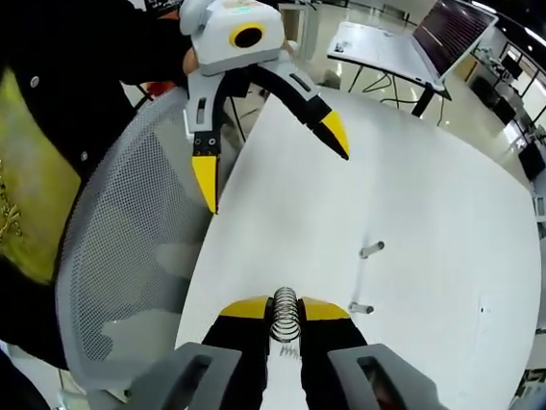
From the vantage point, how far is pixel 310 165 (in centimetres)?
35.5

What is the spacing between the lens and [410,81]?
11.39 inches

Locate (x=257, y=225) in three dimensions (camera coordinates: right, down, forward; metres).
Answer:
(-0.024, 0.032, 0.311)

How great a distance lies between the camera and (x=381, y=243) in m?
0.23

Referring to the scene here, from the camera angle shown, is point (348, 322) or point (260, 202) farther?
point (260, 202)

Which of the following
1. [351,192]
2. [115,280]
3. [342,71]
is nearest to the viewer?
[115,280]

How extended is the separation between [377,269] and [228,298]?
0.23 m

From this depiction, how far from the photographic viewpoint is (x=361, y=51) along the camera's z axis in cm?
31.9

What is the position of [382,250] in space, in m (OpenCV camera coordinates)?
(0.174, 0.073, 0.287)

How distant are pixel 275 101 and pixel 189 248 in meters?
0.37

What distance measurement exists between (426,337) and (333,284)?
0.21m

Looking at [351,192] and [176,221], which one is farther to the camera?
[351,192]

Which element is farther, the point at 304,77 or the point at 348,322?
the point at 304,77

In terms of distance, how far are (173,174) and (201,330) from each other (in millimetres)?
236

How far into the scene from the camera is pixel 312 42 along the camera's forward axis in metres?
1.84

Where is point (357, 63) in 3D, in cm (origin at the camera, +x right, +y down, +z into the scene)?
(16.6, -29.0, 31.3)

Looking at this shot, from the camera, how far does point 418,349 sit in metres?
0.21

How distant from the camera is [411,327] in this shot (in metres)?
0.23

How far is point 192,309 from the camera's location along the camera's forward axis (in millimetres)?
258

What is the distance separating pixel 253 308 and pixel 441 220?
1.327ft

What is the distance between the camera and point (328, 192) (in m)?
0.33

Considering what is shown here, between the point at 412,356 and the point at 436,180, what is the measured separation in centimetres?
36.1

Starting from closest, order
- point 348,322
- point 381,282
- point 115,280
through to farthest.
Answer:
point 348,322 → point 115,280 → point 381,282
